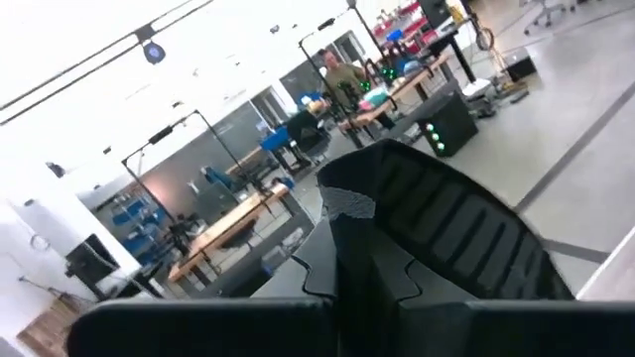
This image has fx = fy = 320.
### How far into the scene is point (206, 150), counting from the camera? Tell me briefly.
Measured from the camera, point (206, 150) is 394.4 centimetres away.

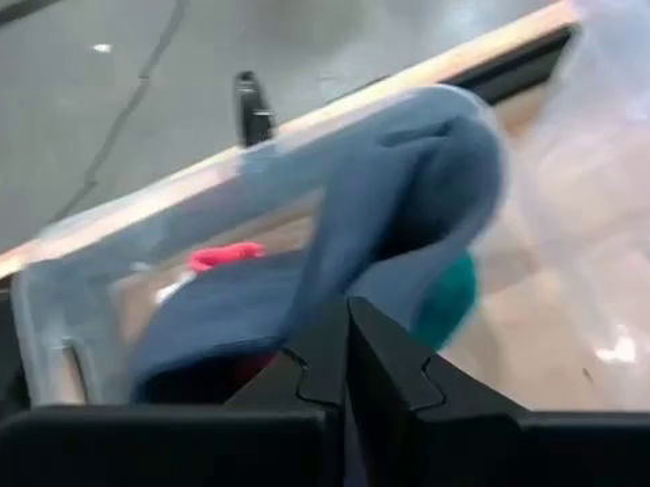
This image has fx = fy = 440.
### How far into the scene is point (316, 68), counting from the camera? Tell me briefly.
Measured from the camera, point (316, 68) is 122.6 centimetres away.

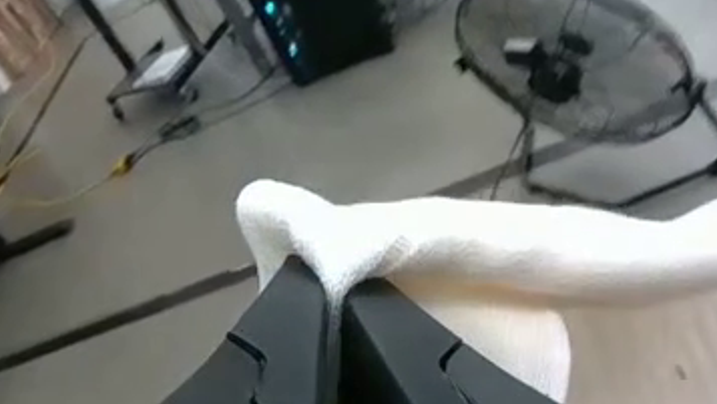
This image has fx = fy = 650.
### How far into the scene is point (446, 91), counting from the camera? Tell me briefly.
Measured from the camera, point (446, 91) is 231.0 centimetres away.

